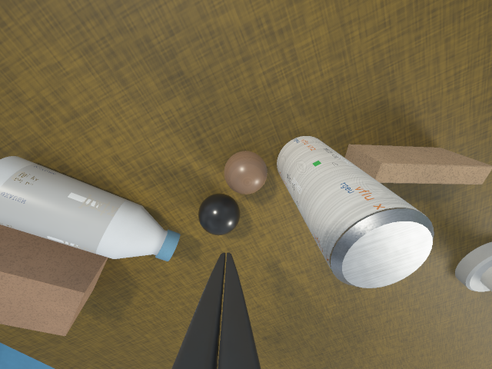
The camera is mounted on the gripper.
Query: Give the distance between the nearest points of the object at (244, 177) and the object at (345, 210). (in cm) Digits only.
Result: 1.3
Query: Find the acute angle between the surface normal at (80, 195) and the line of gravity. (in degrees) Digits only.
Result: 75
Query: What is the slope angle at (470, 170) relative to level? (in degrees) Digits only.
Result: 3
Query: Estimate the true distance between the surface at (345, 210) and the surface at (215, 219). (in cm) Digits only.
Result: 12.2
